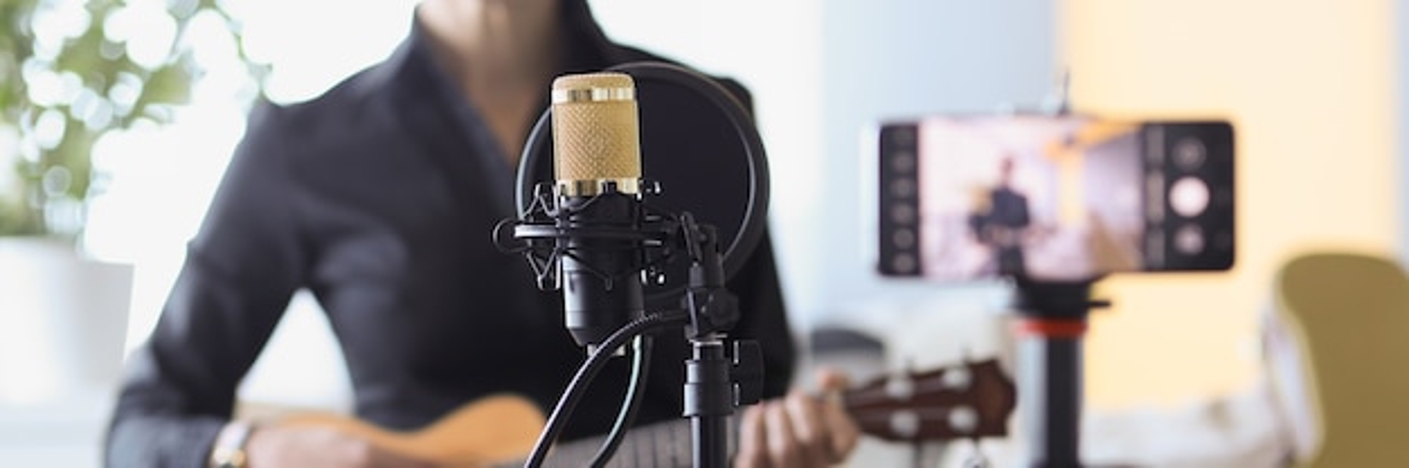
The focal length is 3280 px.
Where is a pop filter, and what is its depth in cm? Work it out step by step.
Location: (683, 163)
Opposite edges: (548, 109), (766, 210)
Apparent size = √((766 − 548)² + (210 − 109)²) = 240 px
Physical size ≈ 14.1 cm
Depth = focal length × physical size ÷ apparent size = 3280 × 14.1 ÷ 240 = 192.7 cm
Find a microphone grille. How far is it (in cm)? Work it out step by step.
Location: (595, 133)
Opposite edges: (593, 73), (597, 190)
Apparent size = √((597 − 593)² + (190 − 73)²) = 117 px
Physical size ≈ 6.5 cm
Depth = focal length × physical size ÷ apparent size = 3280 × 6.5 ÷ 117 = 182.2 cm
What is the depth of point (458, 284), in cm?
278.9
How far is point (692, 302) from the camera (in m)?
1.821
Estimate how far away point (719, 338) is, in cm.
184.3
